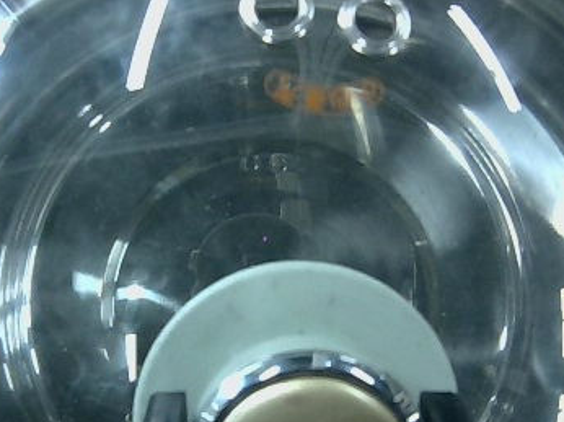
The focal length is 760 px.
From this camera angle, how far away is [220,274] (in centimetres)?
20.5

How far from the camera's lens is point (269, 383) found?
0.133 meters

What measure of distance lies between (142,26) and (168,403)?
0.307 feet

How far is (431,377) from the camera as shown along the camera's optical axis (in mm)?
157

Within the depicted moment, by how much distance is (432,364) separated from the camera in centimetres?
15.8

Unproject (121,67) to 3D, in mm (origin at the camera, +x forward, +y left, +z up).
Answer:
(191, 40, 36)

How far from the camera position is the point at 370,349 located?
15.4cm

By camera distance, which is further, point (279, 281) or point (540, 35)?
point (540, 35)

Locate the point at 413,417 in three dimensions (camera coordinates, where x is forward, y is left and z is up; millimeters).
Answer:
(135, -23, -37)

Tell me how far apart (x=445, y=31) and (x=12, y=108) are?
109mm

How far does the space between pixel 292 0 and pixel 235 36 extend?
0.016 m

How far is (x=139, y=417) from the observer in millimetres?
154

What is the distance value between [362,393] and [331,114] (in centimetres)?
9.0

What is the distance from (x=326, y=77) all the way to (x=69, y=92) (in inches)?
2.56

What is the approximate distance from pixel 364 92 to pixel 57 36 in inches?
3.05

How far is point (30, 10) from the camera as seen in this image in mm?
181

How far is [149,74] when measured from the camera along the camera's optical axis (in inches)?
7.61

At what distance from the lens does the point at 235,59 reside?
194mm

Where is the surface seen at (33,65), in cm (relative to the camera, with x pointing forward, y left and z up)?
(18.6, 6.1, 3.5)
